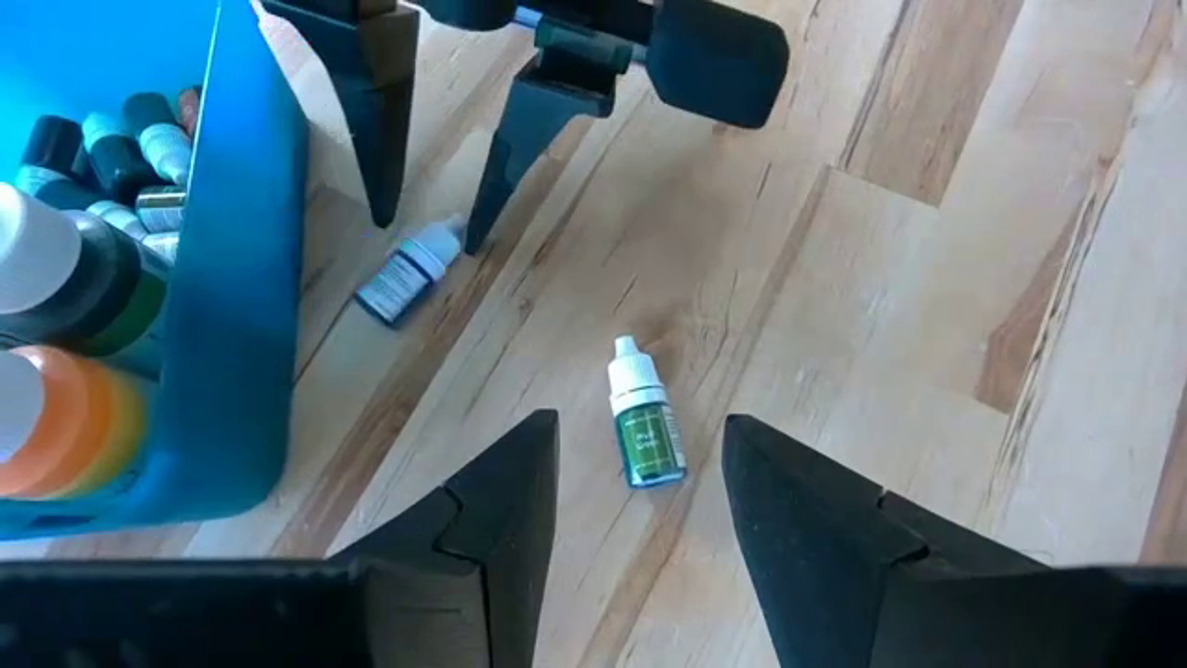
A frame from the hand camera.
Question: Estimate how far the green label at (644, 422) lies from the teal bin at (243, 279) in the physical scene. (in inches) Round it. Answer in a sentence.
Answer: In the real scene, the teal bin and the green label are separated by 5in, point to point.

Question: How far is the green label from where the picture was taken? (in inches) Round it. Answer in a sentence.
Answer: The estimated depth of the green label from the camera is 7in.

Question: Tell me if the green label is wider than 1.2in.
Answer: Nope

